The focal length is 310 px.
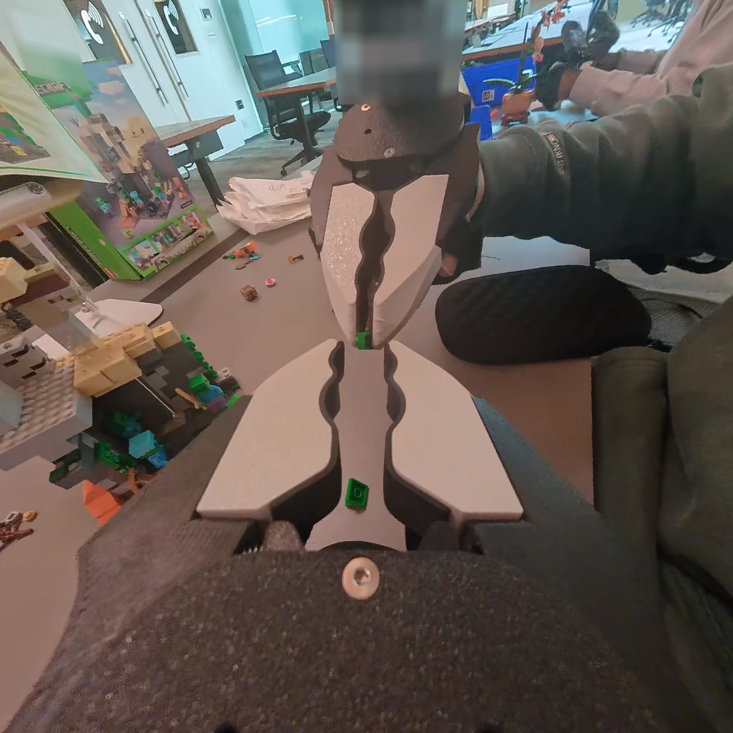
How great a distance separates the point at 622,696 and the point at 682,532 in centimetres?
16.2

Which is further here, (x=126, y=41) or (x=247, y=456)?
(x=126, y=41)

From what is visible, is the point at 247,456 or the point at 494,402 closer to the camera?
the point at 247,456

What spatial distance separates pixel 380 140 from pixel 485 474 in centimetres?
17.8

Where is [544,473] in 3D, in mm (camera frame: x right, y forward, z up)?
(41, 71, -25)

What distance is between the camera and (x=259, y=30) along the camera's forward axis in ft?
14.803

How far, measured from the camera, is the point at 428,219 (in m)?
0.150

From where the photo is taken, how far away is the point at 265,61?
3.087 metres

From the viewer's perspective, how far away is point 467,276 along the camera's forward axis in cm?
39.1

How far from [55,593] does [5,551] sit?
0.072 metres

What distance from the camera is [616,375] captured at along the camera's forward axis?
231 mm

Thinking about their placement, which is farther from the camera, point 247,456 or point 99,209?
point 99,209

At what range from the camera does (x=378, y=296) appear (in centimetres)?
14.5

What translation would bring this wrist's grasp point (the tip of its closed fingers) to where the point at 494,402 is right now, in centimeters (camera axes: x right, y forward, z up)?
(10.9, 11.4, -4.0)

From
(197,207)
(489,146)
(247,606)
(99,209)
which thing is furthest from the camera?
(197,207)

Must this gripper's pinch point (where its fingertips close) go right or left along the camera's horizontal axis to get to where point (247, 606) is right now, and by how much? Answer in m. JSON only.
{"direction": "left", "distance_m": 0.016}

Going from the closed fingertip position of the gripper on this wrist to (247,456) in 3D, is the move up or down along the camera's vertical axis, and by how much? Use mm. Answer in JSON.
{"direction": "down", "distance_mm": 31}

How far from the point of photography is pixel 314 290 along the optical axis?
0.425 meters

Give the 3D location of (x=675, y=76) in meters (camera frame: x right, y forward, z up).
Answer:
(0.661, 0.657, 0.619)

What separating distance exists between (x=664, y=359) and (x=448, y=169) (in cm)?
20.7

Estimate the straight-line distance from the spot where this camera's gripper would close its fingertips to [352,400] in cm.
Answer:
14.6

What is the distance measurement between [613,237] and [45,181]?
1.984 ft

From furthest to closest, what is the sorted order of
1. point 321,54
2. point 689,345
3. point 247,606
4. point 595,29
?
point 321,54 → point 595,29 → point 689,345 → point 247,606

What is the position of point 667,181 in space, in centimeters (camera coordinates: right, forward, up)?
(24.2, 24.7, 14.9)

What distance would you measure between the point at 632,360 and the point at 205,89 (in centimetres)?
646.5

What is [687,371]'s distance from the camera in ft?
0.607

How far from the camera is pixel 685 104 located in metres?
0.239
